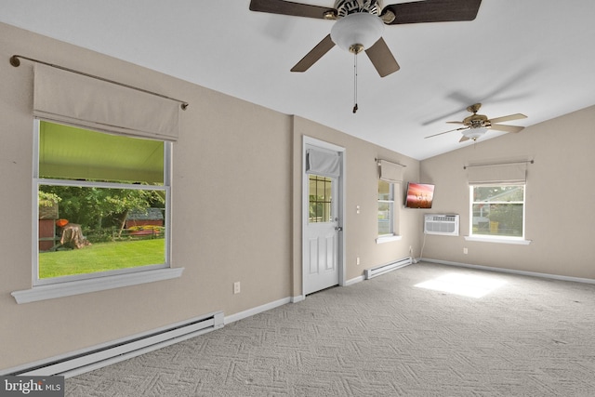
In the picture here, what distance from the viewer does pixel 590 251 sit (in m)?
4.92

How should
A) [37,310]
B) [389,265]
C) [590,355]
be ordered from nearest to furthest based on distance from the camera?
[37,310] < [590,355] < [389,265]

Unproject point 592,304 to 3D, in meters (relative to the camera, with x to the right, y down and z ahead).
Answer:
(3.91, 1.41, 3.88)

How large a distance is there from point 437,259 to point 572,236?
2338 mm

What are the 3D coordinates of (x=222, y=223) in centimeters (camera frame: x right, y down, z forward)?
(-78, 26, 306)

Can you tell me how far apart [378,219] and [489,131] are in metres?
2.65

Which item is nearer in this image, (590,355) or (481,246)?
(590,355)

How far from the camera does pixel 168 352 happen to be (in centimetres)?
249

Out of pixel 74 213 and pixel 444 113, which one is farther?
pixel 444 113

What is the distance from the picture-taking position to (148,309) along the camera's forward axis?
253 cm

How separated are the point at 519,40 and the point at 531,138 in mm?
3574

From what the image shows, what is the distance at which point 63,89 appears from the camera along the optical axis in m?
2.08

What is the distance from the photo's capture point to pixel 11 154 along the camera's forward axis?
6.41 ft

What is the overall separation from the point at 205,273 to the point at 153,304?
1.74 feet

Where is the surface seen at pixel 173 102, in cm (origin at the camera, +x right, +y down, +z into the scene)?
(-113, -87, 265)

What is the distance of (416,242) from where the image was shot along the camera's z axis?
6766 mm

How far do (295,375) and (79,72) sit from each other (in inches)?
109

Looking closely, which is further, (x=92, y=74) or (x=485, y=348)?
(x=485, y=348)

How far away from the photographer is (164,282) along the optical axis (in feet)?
8.63

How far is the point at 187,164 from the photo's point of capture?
278 cm

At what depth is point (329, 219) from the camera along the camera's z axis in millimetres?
4539

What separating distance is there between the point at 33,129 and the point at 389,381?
3103 mm

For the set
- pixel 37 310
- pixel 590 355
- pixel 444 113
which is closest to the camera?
pixel 37 310
